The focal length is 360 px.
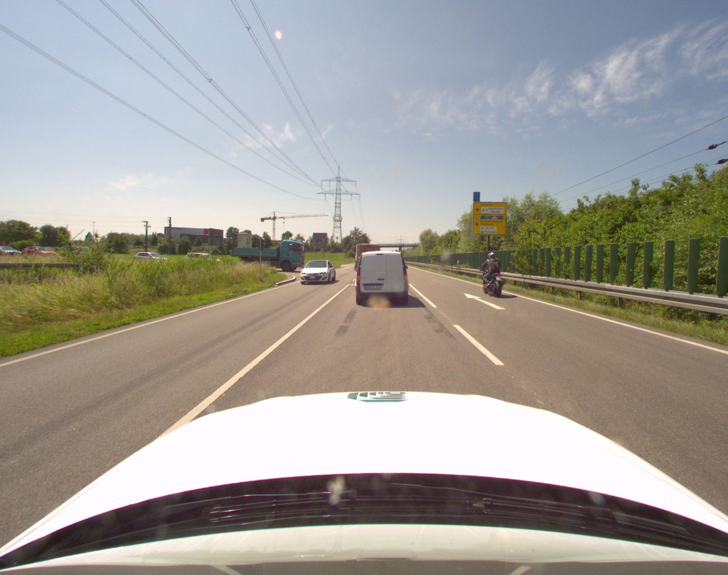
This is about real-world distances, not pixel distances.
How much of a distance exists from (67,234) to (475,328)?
81.2ft

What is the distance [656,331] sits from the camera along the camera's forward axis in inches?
283

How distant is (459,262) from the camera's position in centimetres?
3005

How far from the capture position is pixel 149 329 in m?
8.30

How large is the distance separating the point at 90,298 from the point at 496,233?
24476 millimetres

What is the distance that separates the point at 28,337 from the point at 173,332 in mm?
2418

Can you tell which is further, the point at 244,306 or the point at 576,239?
the point at 576,239

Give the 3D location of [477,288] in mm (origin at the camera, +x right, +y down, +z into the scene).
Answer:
(5616, 6, 17567)

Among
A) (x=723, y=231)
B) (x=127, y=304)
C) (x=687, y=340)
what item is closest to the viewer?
(x=687, y=340)

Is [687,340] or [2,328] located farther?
[2,328]

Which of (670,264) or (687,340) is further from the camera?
(670,264)

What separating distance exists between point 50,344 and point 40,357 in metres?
1.06

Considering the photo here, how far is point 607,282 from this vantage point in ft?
35.5

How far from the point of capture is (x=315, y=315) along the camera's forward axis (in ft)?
32.5

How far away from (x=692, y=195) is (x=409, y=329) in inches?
368

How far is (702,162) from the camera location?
11020 millimetres

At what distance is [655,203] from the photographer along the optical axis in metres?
13.0

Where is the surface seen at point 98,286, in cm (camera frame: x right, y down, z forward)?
(-826, -6, 1136)

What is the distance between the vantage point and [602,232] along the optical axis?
15.2 metres

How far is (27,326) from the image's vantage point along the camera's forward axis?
8486 millimetres

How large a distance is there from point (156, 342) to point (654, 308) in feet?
38.1

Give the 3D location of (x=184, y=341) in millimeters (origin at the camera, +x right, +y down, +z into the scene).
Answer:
(-3405, 984, 6954)

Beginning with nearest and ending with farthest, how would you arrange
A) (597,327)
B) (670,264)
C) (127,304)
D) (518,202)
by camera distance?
(597,327)
(670,264)
(127,304)
(518,202)
